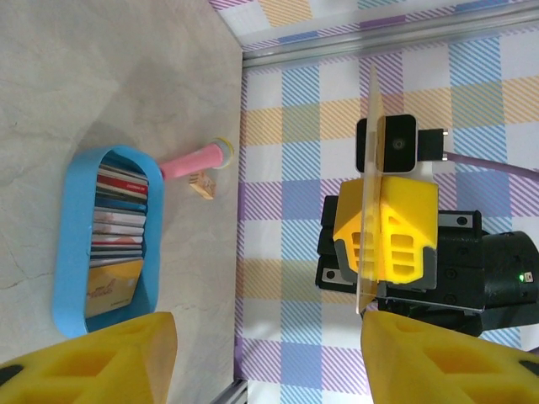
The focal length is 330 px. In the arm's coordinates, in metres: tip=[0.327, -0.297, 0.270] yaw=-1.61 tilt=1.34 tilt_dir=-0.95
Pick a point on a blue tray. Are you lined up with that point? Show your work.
Blue tray: pixel (66, 252)
Spot straight below the gripper: left of the image
Error right in the image ~ 0.137 m
Error up in the image ~ 0.029 m
Image right, in the arm's axes = (cos(yaw), sin(yaw)) = (cos(-1.61), sin(-1.61)) = (-0.039, -0.999)
Image up, in the arm's axes = (-sin(yaw), cos(yaw)) = (0.999, -0.039)
Move = error right * image right + error up * image up = 0.137 * (-0.039, -0.999) + 0.029 * (0.999, -0.039) = (0.024, -0.138) m
Target = tip + move = (0.327, -0.297) + (0.024, -0.138) = (0.351, -0.435) m
Length of the move = sqrt(0.024**2 + (-0.138)**2) = 0.140 m
Lined up (within 0.02 m)? 0.140 >= 0.02, so no
